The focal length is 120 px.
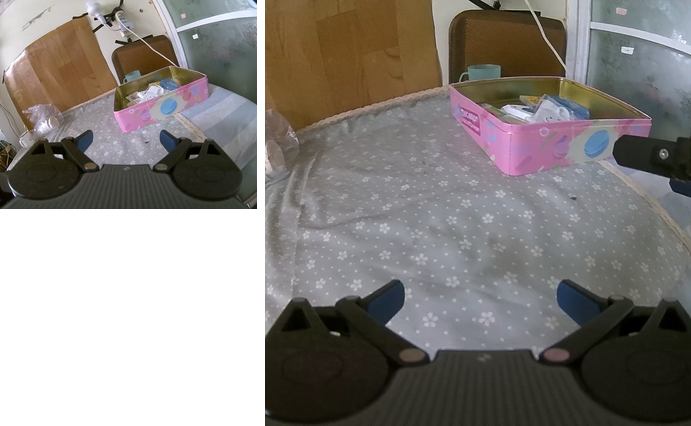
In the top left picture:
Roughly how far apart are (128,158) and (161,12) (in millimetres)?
727

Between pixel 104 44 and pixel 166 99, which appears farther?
pixel 104 44

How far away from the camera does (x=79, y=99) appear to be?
66.6 centimetres

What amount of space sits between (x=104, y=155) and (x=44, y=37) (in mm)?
685

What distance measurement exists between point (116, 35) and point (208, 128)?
60.8 centimetres

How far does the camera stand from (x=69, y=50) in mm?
549

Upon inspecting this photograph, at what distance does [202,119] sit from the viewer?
0.821 ft

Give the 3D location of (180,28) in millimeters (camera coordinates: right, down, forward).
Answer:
(280, -391, 490)

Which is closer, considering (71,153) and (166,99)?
(71,153)

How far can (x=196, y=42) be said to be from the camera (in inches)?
17.24

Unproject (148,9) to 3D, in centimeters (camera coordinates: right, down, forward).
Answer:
(13.0, -55.8, 54.1)

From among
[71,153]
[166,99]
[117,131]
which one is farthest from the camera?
[117,131]

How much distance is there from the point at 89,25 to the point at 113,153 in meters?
0.63

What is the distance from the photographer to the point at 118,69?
0.62 metres

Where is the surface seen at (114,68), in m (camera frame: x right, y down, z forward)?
(-0.067, -0.192, 0.633)

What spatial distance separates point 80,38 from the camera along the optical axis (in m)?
0.54

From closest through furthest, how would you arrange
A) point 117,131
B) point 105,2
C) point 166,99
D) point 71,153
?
point 71,153 → point 166,99 → point 117,131 → point 105,2

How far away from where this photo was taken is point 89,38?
1.815 feet

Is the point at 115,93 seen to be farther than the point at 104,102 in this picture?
No

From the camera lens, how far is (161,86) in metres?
0.44

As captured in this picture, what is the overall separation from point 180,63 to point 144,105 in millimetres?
510

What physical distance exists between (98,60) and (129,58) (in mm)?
166

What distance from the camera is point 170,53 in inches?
24.83
